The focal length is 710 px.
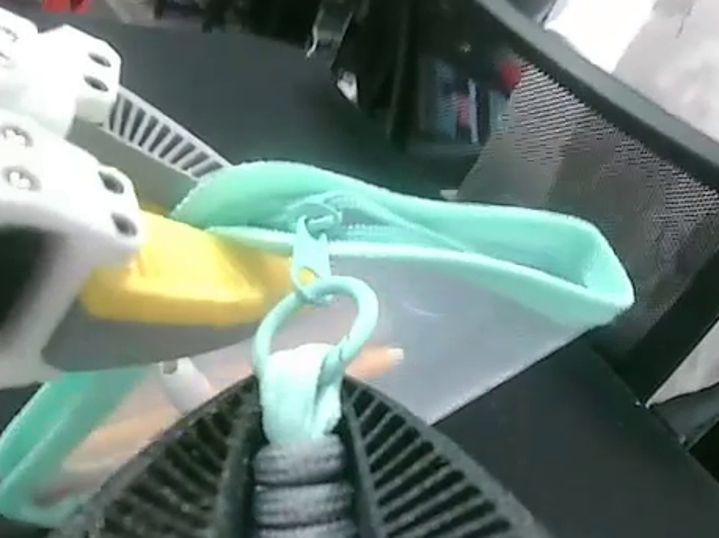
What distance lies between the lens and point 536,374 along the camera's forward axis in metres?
0.50

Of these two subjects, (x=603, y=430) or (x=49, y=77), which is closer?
(x=49, y=77)

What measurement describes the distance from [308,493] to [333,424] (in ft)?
0.05

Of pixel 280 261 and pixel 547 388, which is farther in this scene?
pixel 547 388

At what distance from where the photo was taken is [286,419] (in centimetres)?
11.5

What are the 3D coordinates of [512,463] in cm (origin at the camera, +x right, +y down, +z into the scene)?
(9.2, 11.7, 42.8)

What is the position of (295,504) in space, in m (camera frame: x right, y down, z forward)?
(-0.009, 0.035, 0.104)

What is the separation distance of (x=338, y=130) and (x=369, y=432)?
0.58 metres

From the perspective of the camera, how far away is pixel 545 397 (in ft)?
1.59

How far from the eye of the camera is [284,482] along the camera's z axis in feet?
0.35

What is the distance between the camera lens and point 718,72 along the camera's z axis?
0.65 m

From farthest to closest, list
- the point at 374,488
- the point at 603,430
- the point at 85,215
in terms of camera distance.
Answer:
the point at 603,430 → the point at 85,215 → the point at 374,488

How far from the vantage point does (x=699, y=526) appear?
0.45m

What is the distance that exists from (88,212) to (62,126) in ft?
0.12

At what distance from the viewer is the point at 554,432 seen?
0.46 meters

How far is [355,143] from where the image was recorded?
66.5cm

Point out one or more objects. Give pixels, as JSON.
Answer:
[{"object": "grey braided cord", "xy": [303, 527]}]

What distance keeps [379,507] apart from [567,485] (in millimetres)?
375
